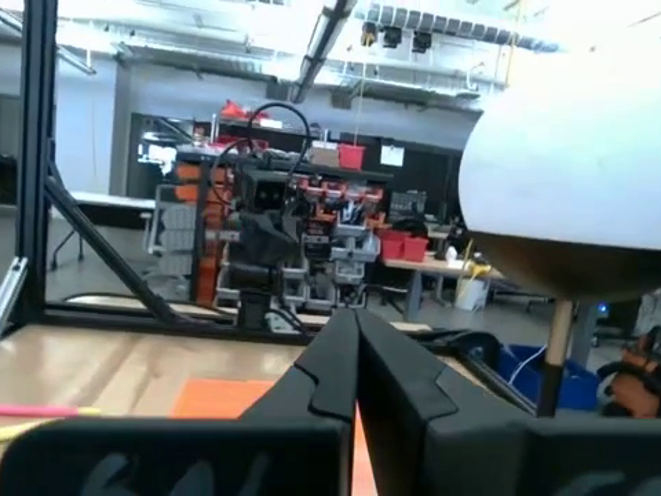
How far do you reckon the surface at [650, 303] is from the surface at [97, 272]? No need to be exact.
Approx. 180 in.
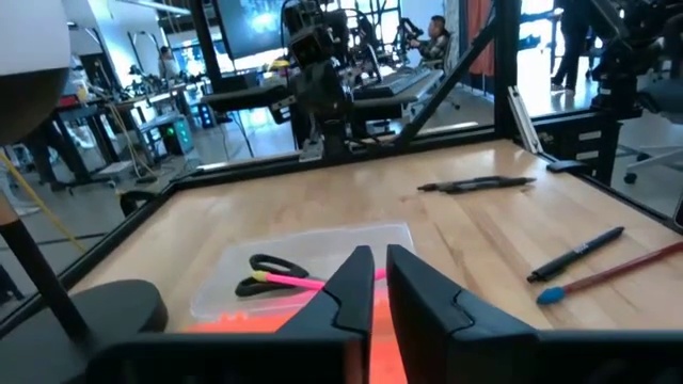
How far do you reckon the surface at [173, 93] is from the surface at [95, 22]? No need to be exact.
Approx. 42 in.
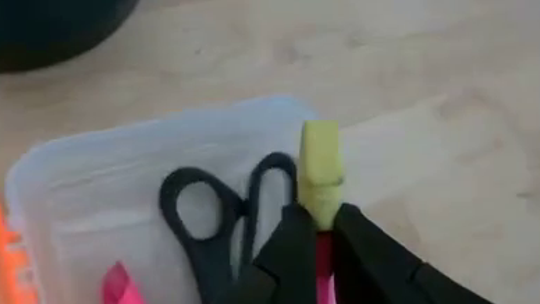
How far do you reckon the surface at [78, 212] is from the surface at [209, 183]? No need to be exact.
Approx. 2 in.
